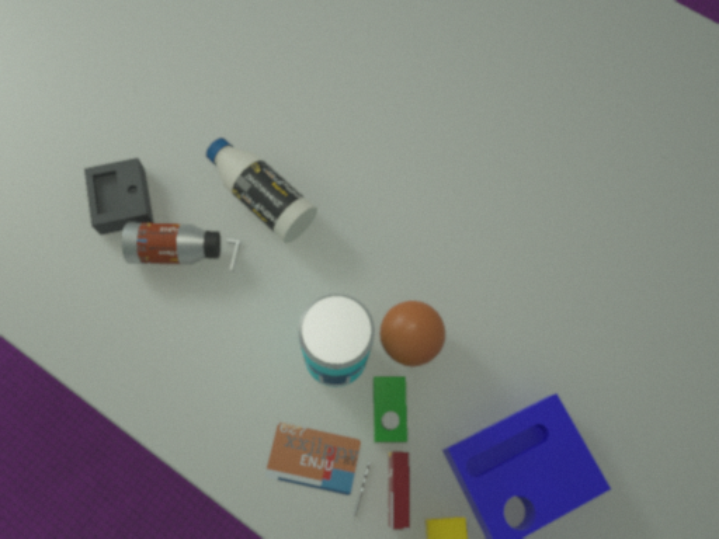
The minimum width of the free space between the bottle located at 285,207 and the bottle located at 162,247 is 3.9 cm.
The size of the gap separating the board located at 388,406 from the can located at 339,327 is 1.2 cm.
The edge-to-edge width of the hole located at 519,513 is 3.0 cm.
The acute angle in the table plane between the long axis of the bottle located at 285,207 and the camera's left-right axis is 43°.
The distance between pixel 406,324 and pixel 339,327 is 8.8 cm.
